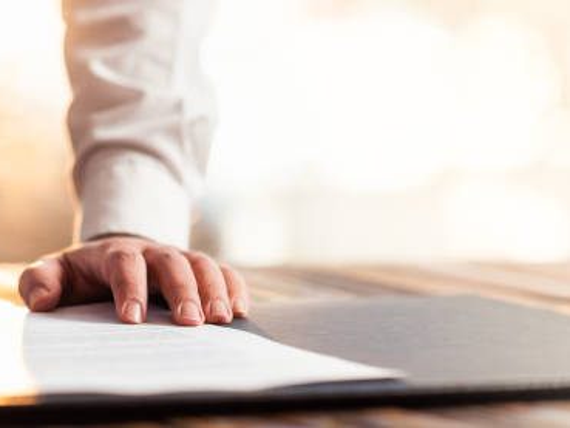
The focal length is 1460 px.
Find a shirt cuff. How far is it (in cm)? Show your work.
Position in the image: (132, 198)
Endpoints: (76, 176), (189, 221)
Size in the image = √((189 − 76)² + (221 − 176)²) = 122 px
Actual size ≈ 8.4 cm
Distance from the camera = focal length × actual size ÷ size in the image = 1460 × 8.4 ÷ 122 = 100.5 cm
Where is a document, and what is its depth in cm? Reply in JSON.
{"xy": [78, 354], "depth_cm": 66.2}
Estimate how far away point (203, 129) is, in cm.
109.8
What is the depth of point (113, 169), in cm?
103.2
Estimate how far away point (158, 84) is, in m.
1.091
